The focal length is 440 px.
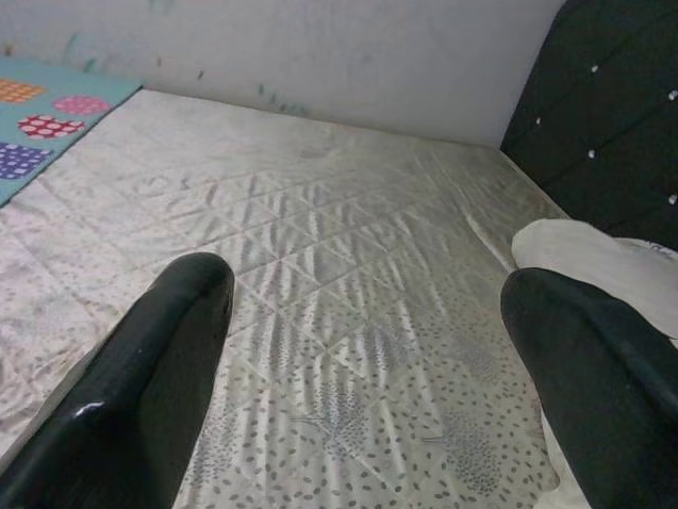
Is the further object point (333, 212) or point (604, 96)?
point (604, 96)

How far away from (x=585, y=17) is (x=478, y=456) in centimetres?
119.8

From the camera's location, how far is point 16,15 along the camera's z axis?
1.16 meters

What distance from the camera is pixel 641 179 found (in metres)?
0.95

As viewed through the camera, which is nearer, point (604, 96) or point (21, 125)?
point (21, 125)

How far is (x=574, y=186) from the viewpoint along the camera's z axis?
44.53 inches

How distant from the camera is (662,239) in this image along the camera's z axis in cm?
88.8

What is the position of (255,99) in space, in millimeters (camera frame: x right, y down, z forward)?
(-255, -479, 1340)

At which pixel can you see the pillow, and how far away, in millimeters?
(594, 256), 699 millimeters

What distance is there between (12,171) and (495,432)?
0.90 metres

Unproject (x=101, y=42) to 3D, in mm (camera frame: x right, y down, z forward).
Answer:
(-662, -593, 1212)

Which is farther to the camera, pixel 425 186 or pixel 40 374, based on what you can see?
pixel 425 186

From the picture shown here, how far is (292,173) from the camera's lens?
1.01m

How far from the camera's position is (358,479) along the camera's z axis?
447 millimetres

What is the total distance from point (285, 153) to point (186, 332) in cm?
106.3

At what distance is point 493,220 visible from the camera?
3.395 feet

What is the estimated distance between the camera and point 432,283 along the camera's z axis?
0.77m

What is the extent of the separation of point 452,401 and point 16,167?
846 mm
